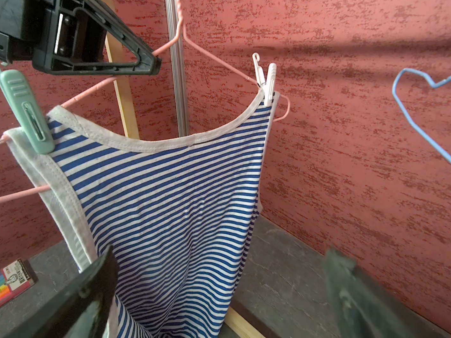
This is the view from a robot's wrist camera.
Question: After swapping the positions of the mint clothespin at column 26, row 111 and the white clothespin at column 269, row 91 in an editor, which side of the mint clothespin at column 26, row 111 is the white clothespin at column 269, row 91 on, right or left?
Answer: left

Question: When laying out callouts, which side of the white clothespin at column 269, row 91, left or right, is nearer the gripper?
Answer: left

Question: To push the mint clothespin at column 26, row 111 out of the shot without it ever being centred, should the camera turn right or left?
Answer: right

